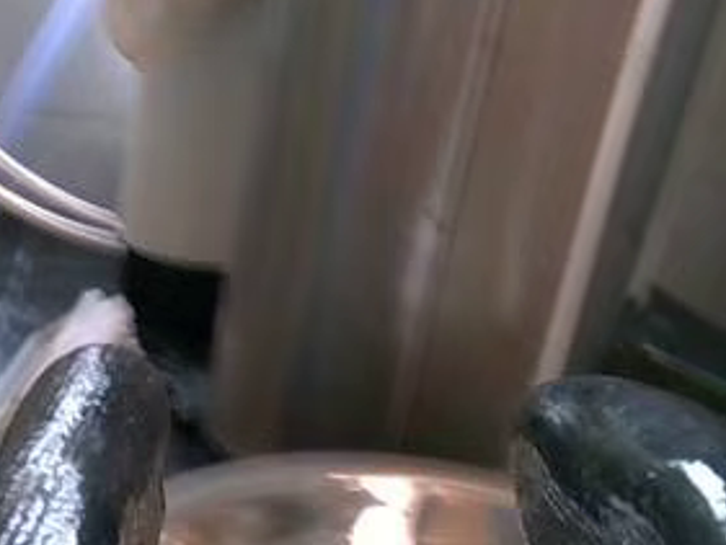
How far from pixel (453, 251) is pixel (414, 339)?
(A) 2.6 cm
(B) 4.8 cm
=> A
distance from camera to pixel (414, 339)?
(A) 232.5 cm
(B) 57.1 cm
(C) 28.3 cm
(D) 115.2 cm
=> C
Pixel (499, 65) is further than pixel (78, 432) by how much?
(A) 8.8 cm
(B) 18.9 cm
=> B
What is the depth value of pixel (313, 197)?
(A) 47.7 cm
(B) 27.5 cm
(C) 82.6 cm
=> B
